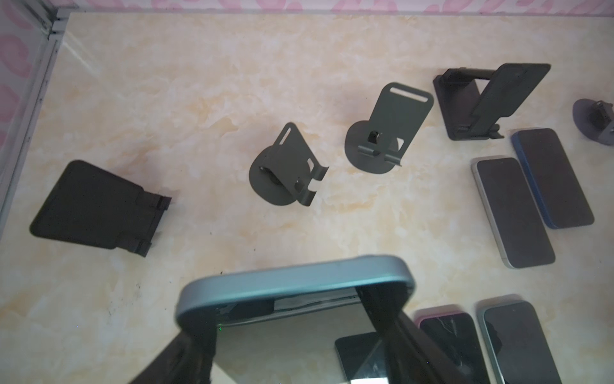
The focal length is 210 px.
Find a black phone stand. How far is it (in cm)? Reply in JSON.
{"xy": [282, 175], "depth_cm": 23.7}
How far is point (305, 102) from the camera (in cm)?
34.4
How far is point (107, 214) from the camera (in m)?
0.221
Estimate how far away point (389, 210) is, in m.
0.302
